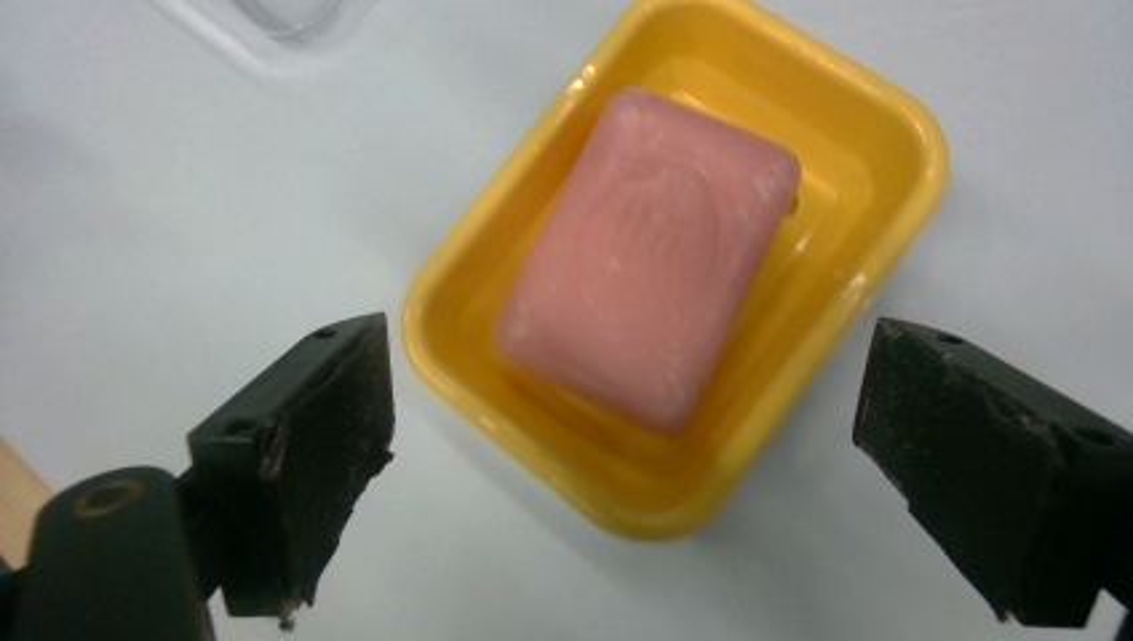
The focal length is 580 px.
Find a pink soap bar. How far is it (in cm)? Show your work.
Location: (677, 188)
Endpoints: (583, 393), (710, 119)
Size in the image = sqrt((710 - 583)^2 + (393 - 119)^2) = 302 px
True size: about 7.4 cm
Distance from the camera = focal length * true size / size in the image = 580 * 7.4 / 302 = 14.2 cm
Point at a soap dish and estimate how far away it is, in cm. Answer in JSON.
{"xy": [709, 52], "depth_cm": 16.3}
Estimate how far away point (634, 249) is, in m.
0.139
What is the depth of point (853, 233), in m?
0.154
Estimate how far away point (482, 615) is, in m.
0.170
